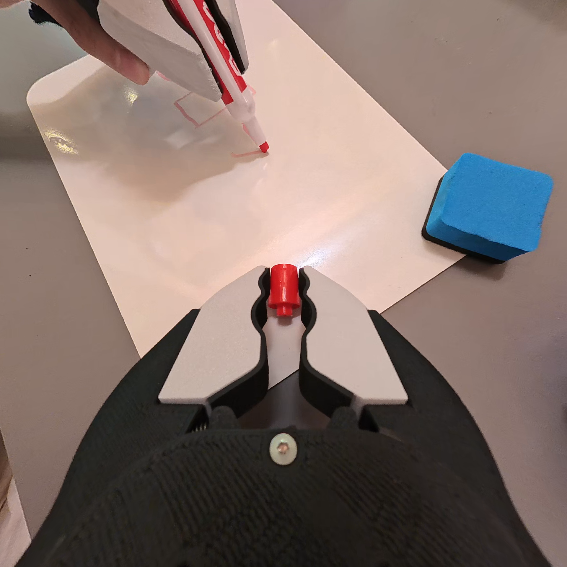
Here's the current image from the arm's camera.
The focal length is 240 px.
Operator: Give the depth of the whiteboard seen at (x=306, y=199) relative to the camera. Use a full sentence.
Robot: In this image, the depth of the whiteboard seen at (x=306, y=199) is roughly 16.3 centimetres.
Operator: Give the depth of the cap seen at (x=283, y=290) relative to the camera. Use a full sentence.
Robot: In this image, the depth of the cap seen at (x=283, y=290) is roughly 12.9 centimetres.
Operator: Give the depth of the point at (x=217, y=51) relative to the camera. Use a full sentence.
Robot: In this image, the depth of the point at (x=217, y=51) is roughly 12.3 centimetres.
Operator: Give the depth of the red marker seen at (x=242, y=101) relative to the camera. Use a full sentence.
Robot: In this image, the depth of the red marker seen at (x=242, y=101) is roughly 14.1 centimetres.
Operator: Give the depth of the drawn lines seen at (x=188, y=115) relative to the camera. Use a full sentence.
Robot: In this image, the depth of the drawn lines seen at (x=188, y=115) is roughly 18.8 centimetres.
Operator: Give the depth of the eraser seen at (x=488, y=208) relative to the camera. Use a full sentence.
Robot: In this image, the depth of the eraser seen at (x=488, y=208) is roughly 12.9 centimetres.
